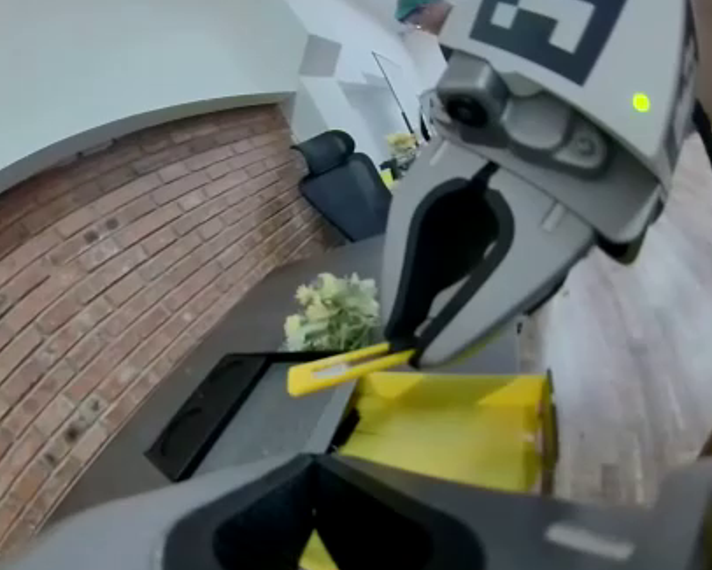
From where this photo was taken, how far away is the box at (463, 427), in m? Reply in plain English.
It's roughly 0.238 m from the lens.
If I'm looking through this camera, how far away is the knife at (344, 369), in m? Reply in plain English.
About 0.121 m from the camera.
Can you tell how far pixel (146, 318) is from the camera, in m? Reply in plain English.
Depth: 0.602 m.
distance from camera to pixel (379, 435), in m? Reply in plain English.
Roughly 0.258 m from the viewpoint.
Which is closest to the camera between pixel (58, 307) and pixel (163, 125)? Reply in plain English.
The closer one is pixel (58, 307).
Estimate the camera's range to pixel (186, 379). [m] Reply in plain English.
It's about 0.553 m away.
Out of pixel (163, 144) and pixel (321, 223), which one is the farther away? Reply in plain English.
Pixel (321, 223).
